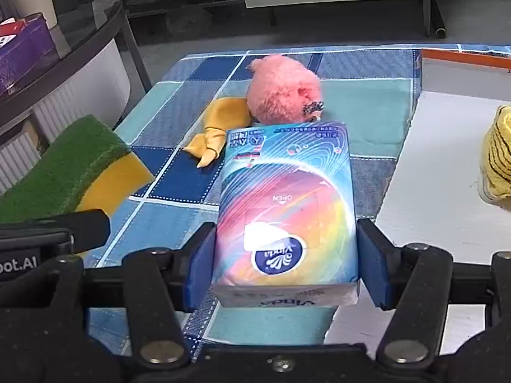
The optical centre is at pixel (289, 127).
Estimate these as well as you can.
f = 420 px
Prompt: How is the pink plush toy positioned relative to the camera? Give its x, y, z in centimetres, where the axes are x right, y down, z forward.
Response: (-0.2, -3.5, 36.7)

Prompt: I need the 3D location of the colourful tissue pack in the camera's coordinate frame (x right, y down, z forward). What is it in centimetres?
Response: (0.0, 2.5, 13.5)

